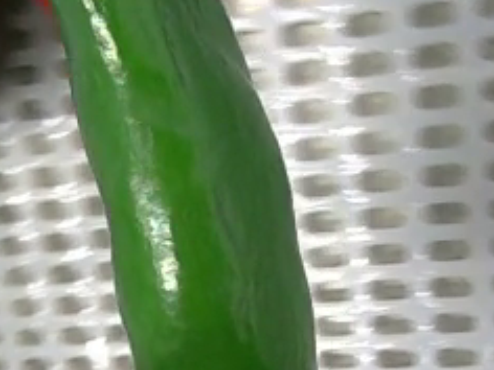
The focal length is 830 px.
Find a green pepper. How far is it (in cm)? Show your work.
Position in the image: (176, 134)
Opposite edges: (93, 171), (267, 119)
Size in pixels = √((267 − 93)² + (171 − 119)²) = 182 px
Real size ≈ 2.8 cm
Distance from the camera = focal length × real size ÷ size in pixels = 830 × 2.8 ÷ 182 = 12.8 cm
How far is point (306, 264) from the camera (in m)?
0.220
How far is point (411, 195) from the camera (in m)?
0.207
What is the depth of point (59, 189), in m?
0.235
